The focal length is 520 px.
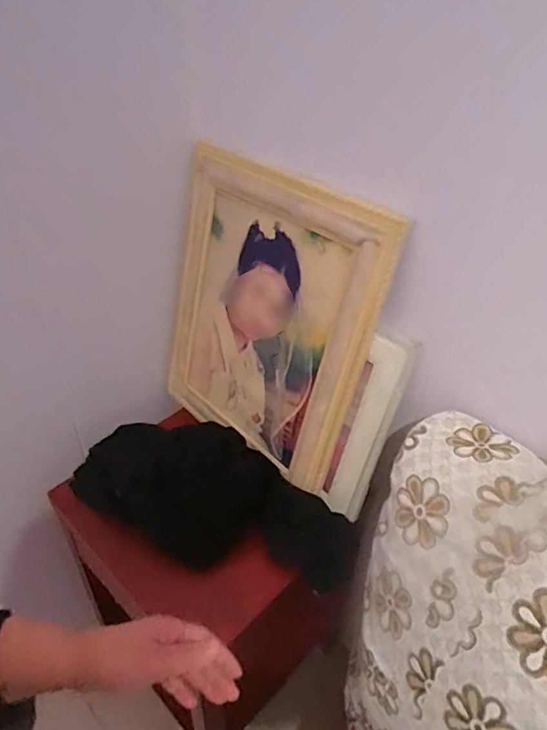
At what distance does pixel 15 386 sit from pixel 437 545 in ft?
2.91

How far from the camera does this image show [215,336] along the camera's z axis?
1076 millimetres

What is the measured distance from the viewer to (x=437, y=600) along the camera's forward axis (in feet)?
2.12

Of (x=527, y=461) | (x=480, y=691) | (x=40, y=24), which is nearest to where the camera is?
(x=40, y=24)

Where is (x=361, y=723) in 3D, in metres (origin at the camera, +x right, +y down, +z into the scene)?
(0.151, 0.614, 0.890)

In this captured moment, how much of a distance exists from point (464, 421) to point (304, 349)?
0.909 feet

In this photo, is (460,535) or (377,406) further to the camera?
(377,406)

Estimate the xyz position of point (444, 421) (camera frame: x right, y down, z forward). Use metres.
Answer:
(0.253, 0.084, 0.764)

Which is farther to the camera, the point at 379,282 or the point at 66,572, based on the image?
the point at 66,572

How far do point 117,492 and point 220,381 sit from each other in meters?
0.29

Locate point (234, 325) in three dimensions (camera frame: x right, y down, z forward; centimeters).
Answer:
(-7.8, -7.9, 102.5)

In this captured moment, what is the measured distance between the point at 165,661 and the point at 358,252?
0.56 metres

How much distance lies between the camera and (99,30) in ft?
1.22

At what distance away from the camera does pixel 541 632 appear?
550 millimetres

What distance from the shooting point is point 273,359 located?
3.078ft

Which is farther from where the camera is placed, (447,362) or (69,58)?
(447,362)

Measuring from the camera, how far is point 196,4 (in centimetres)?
40.7

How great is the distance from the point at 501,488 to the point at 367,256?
35.8 centimetres

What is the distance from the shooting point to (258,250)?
35.57 inches

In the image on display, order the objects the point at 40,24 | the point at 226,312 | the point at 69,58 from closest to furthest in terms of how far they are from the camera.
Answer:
the point at 40,24 < the point at 69,58 < the point at 226,312

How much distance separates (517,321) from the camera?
2.541 ft

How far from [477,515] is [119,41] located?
2.070 ft

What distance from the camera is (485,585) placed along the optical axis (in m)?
0.60
